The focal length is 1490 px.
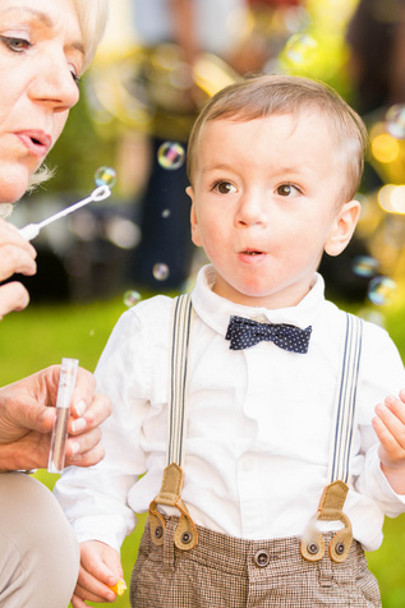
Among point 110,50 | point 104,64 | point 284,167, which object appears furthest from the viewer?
point 110,50

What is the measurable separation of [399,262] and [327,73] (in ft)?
27.9

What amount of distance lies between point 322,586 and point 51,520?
1.15 ft

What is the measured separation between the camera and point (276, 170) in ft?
5.86

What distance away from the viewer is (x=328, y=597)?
181 centimetres

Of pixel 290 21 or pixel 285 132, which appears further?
pixel 290 21

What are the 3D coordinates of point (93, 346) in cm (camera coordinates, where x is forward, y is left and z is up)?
(268, 19, -8)

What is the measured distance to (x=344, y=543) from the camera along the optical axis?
5.98 ft

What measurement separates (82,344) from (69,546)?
11.5ft

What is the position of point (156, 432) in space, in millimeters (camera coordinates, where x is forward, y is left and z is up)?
(1885, 58, -161)

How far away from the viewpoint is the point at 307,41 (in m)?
2.50

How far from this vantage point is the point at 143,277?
3.86m

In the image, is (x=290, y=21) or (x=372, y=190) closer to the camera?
(x=290, y=21)

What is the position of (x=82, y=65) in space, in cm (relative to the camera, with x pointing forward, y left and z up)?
(197, 16, 32)

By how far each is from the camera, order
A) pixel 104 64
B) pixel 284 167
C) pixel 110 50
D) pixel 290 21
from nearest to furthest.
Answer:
pixel 284 167 → pixel 290 21 → pixel 104 64 → pixel 110 50

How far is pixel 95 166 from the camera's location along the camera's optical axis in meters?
8.79

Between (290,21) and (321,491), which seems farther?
(290,21)

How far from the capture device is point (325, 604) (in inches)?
70.9

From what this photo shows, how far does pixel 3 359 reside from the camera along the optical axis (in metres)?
5.52

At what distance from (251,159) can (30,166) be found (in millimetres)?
285

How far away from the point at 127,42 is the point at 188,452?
17.7 meters

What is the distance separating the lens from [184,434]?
185 centimetres

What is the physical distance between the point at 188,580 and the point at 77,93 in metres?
0.64
